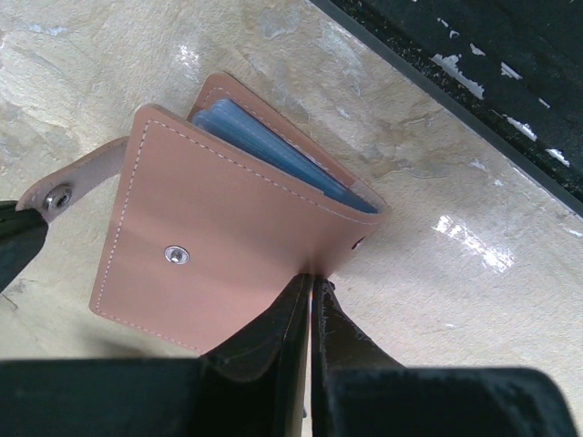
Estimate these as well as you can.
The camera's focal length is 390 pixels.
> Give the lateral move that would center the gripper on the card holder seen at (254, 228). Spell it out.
two centimetres to the left
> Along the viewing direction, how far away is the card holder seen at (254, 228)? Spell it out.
thirteen centimetres
